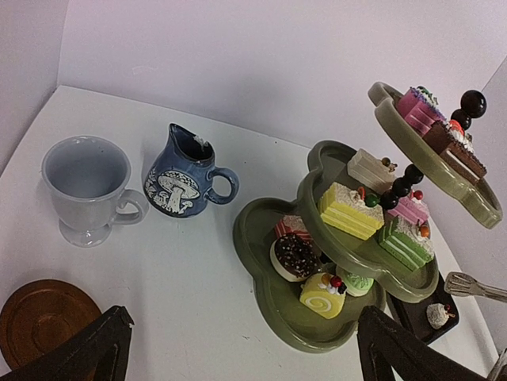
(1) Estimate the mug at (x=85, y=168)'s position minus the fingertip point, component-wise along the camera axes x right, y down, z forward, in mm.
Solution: (-169, -71, 159)
